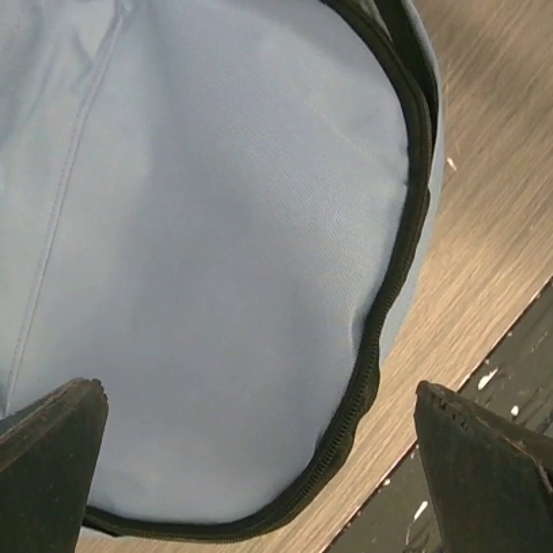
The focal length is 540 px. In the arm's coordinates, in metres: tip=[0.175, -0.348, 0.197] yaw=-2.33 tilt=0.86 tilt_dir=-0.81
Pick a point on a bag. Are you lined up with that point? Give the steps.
Bag: pixel (148, 230)
Spot straight below the gripper: (251, 368)
Error right in the image ≈ -0.048 m
Error up in the image ≈ 0.062 m
Image right, in the arm's axes = (cos(yaw), sin(yaw)) = (cos(-2.33), sin(-2.33)) = (-0.688, -0.725)
Image up, in the arm's axes = (-sin(yaw), cos(yaw)) = (0.725, -0.688)
Move = error right * image right + error up * image up = -0.048 * (-0.688, -0.725) + 0.062 * (0.725, -0.688) = (0.078, -0.008) m
Goal = tip + move = (0.175, -0.348) + (0.078, -0.008) = (0.253, -0.356) m
Distance to move = sqrt(0.078^2 + (-0.008)^2) = 0.078 m
Lined up (within 0.02 m)? 0.078 >= 0.02, so no
